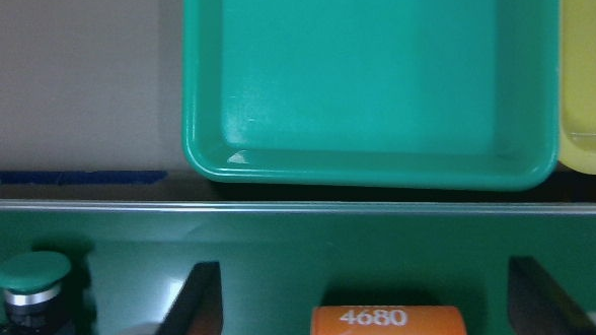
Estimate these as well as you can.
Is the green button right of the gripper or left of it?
left

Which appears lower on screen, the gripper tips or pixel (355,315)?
Pixel (355,315)

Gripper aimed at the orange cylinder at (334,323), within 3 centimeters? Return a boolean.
False

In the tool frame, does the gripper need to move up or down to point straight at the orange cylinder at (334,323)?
down

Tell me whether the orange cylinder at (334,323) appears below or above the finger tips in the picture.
Below

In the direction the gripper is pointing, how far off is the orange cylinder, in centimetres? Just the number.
8.0

